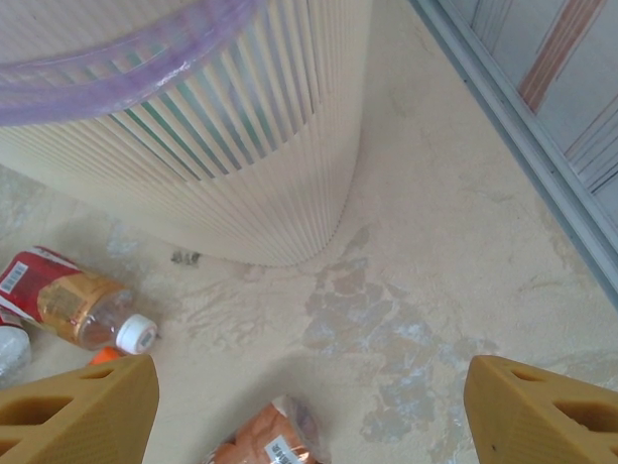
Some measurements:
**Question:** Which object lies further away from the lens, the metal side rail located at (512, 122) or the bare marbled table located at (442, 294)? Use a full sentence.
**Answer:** Looking at the metal side rail located at (512, 122) and the bare marbled table located at (442, 294), the one further back is the metal side rail.

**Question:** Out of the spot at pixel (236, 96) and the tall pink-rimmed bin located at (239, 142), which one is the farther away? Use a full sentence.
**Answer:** Ranking the spot at pixel (236, 96) and the tall pink-rimmed bin located at (239, 142) by depth, the farther comes out as the tall pink-rimmed bin located at (239, 142).

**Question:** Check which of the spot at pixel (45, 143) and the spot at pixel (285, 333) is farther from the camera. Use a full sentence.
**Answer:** When the spot at pixel (45, 143) and the spot at pixel (285, 333) are compared by camera distance, the farther is the spot at pixel (285, 333).

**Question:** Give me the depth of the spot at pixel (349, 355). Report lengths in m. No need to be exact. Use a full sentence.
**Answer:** The spot at pixel (349, 355) has a depth from the camera of 0.33 metres.

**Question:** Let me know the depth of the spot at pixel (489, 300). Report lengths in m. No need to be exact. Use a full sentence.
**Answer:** The camera is separated from the spot at pixel (489, 300) by 0.33 metres.

